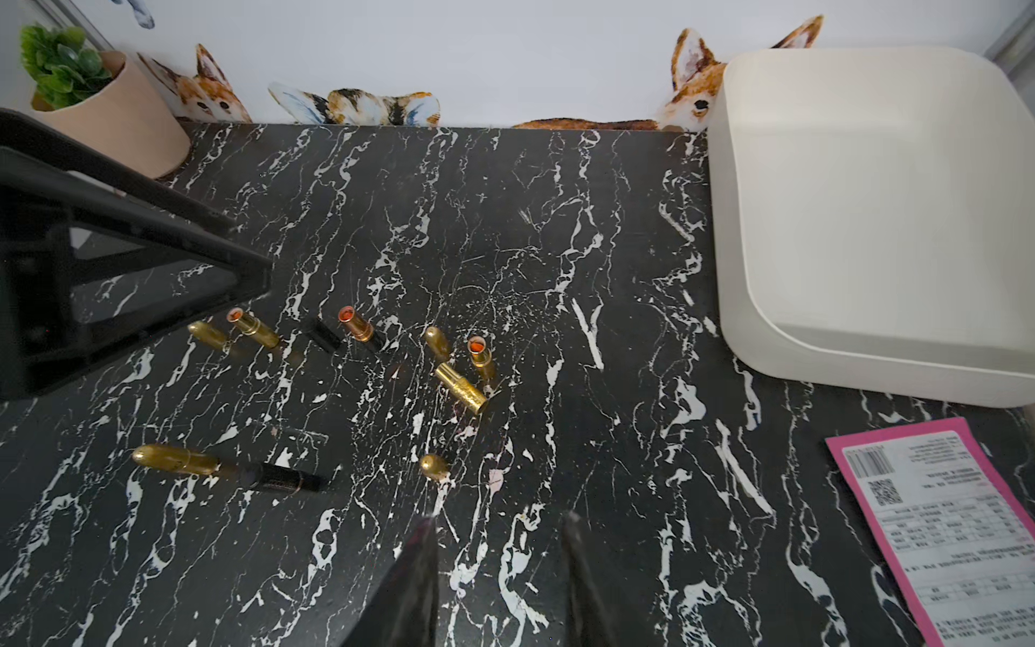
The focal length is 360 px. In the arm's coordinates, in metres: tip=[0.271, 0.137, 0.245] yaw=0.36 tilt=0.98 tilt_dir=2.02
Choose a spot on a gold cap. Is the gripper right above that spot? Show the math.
Gold cap: pixel (465, 392)
Spot straight below the gripper: (540, 540)
Offset right in the image ~ -0.067 m
Offset up in the image ~ 0.117 m
Image right, in the arm's axes = (cos(yaw), sin(yaw)) = (cos(0.36), sin(0.36)) = (0.936, 0.352)
Image up, in the arm's axes = (-sin(yaw), cos(yaw)) = (-0.352, 0.936)
Move = offset right * image right + offset up * image up = -0.067 * (0.936, 0.352) + 0.117 * (-0.352, 0.936) = (-0.104, 0.086) m
New position = tip + move = (0.271, 0.137) + (-0.104, 0.086) = (0.167, 0.223) m
Length of the move = sqrt((-0.104)**2 + 0.086**2) = 0.135 m
Lined up (within 0.02 m)? 0.135 >= 0.02, so no
